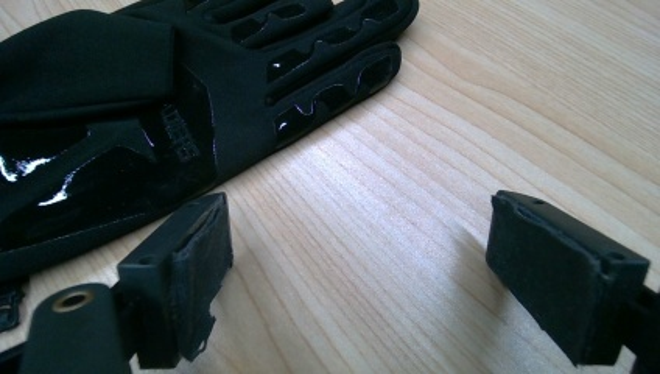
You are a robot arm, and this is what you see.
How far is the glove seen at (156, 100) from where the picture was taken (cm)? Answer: About 12.1cm.
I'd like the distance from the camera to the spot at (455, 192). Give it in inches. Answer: About 4.6in.
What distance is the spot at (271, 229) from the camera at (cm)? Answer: About 10.9cm.
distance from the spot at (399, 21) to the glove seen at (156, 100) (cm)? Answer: About 10.6cm.
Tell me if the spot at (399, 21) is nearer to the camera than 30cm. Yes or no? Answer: Yes.
